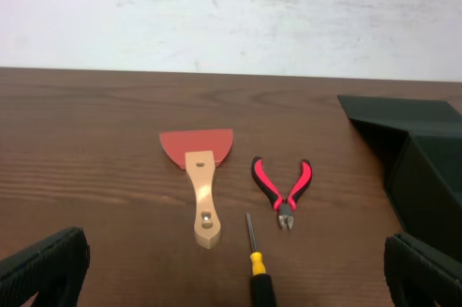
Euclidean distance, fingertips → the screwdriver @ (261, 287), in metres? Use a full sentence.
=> From the end effector fingertips to the screwdriver @ (261, 287) it is 0.168 metres.
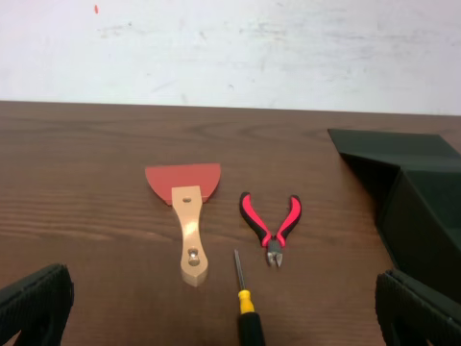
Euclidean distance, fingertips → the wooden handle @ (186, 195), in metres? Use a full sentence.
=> From the end effector fingertips to the wooden handle @ (186, 195) it is 0.272 metres.
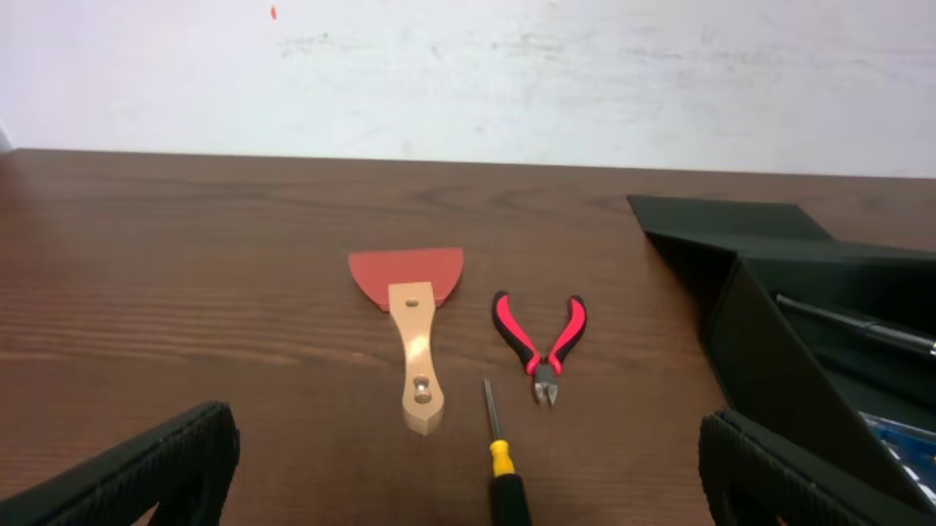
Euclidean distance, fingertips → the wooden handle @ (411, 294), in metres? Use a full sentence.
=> From the end effector fingertips to the wooden handle @ (411, 294) it is 0.275 metres.
